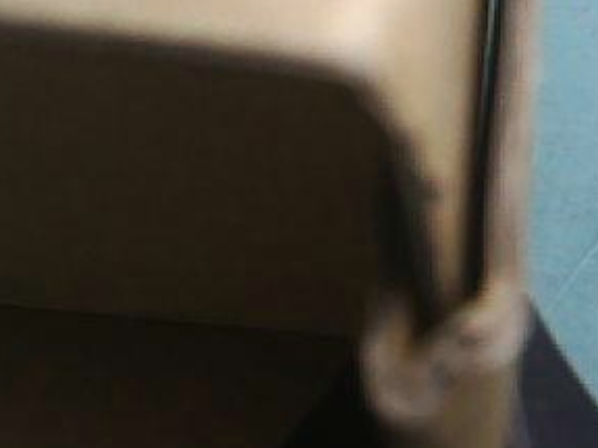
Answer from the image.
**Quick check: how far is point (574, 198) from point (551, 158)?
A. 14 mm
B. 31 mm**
A

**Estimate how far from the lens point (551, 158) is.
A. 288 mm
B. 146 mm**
A

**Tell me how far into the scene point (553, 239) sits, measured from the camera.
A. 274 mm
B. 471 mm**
A

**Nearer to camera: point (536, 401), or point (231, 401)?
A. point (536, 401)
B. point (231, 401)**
A

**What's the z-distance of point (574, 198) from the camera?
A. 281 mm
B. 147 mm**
A

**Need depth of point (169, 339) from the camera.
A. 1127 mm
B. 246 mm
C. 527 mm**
B

